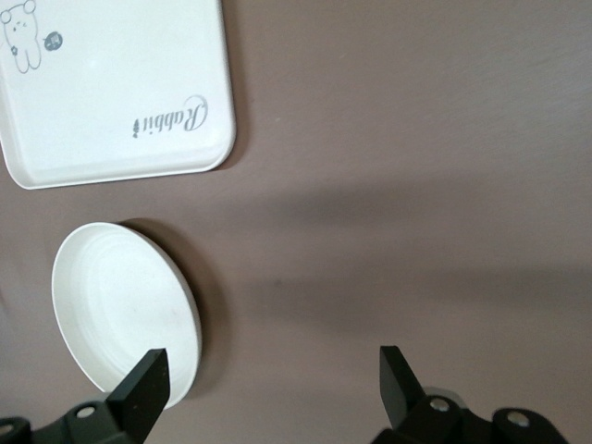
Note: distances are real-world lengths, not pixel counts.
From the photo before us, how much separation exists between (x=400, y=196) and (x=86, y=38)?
32.0 centimetres

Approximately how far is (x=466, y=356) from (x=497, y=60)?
192 millimetres

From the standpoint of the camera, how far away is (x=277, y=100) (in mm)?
267

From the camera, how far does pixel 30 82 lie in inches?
14.70

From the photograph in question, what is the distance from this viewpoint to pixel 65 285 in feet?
1.30

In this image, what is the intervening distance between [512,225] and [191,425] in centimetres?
36.3

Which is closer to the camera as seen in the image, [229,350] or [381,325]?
[381,325]

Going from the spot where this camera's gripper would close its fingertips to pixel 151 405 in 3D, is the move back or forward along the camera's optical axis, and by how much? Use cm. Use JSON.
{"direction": "back", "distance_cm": 3.4}

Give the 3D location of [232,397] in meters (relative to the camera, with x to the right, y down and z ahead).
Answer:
(-0.064, 0.169, 0.345)

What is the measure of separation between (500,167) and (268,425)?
0.29 metres

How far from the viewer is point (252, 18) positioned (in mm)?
263

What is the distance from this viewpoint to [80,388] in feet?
1.48

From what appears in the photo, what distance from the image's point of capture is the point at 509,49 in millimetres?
204

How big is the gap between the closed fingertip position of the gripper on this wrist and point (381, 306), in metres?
0.12

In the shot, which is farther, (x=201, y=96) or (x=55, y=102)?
(x=55, y=102)

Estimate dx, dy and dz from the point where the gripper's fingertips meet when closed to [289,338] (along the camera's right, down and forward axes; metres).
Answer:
(0.004, 0.038, 0.140)

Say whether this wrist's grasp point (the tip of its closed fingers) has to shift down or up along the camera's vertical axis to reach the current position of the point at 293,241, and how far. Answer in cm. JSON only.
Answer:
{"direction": "up", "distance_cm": 4.5}

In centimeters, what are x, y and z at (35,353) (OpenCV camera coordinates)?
(-35.5, 17.6, 47.9)

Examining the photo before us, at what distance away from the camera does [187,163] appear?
30.9 centimetres

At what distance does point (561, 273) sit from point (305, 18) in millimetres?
234

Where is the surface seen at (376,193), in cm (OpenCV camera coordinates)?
(5.5, -2.1, 25.1)

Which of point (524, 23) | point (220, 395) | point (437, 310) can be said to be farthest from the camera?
point (220, 395)

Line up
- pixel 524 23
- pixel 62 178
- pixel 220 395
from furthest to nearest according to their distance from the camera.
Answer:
pixel 62 178, pixel 220 395, pixel 524 23

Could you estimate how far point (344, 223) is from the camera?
0.869 feet

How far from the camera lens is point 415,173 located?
238 millimetres

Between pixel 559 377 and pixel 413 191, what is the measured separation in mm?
150

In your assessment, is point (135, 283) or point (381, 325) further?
point (135, 283)
